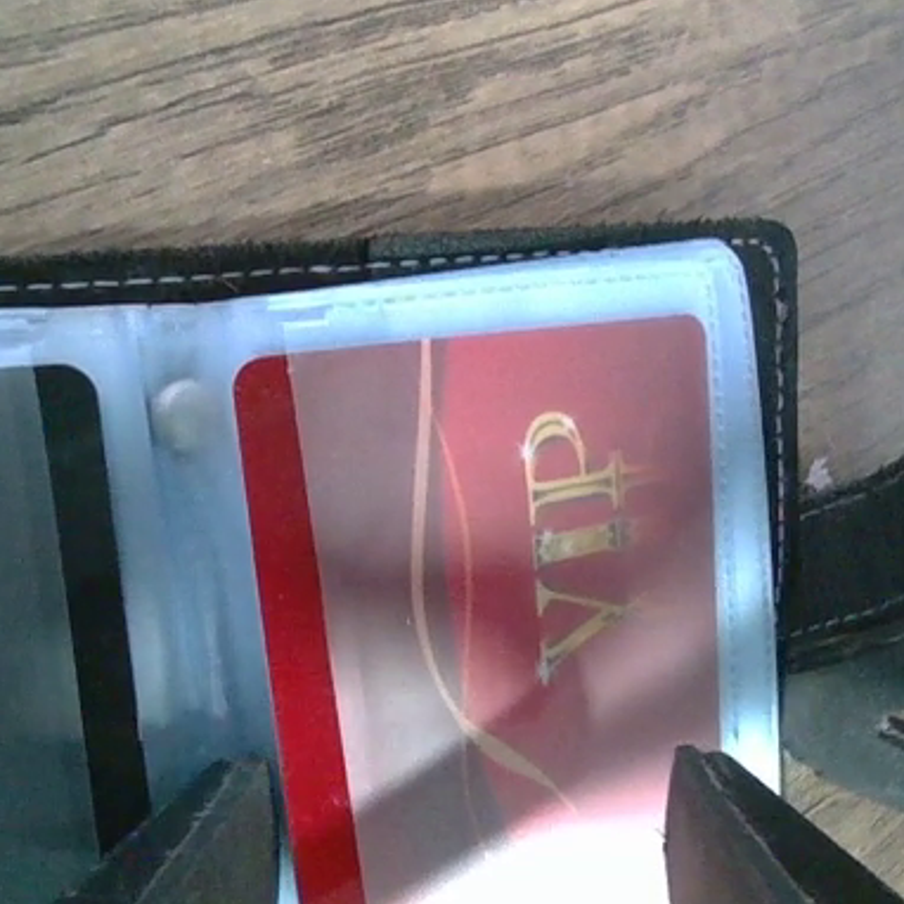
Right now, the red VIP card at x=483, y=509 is 3 centimetres from the gripper tips.
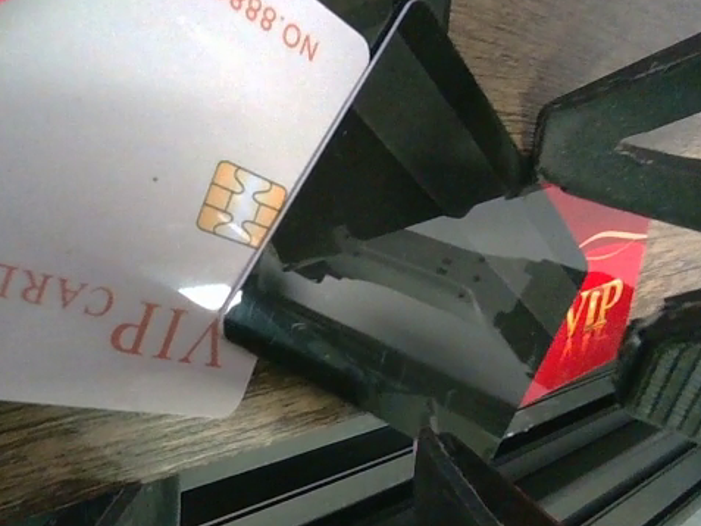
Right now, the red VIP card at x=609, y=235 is 9 centimetres from the gripper tips.
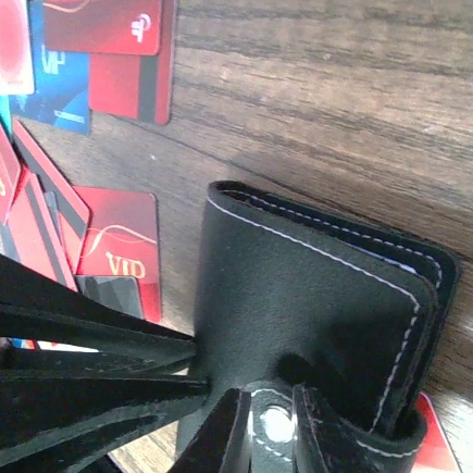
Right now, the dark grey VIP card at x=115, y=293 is 12 centimetres from the gripper tips.
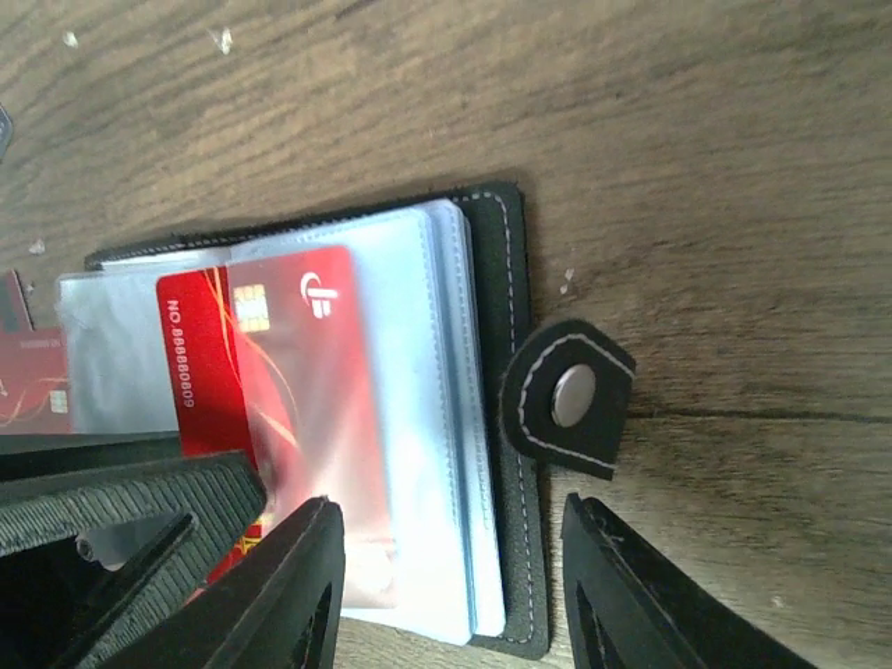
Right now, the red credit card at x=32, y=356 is 20 centimetres from the gripper tips.
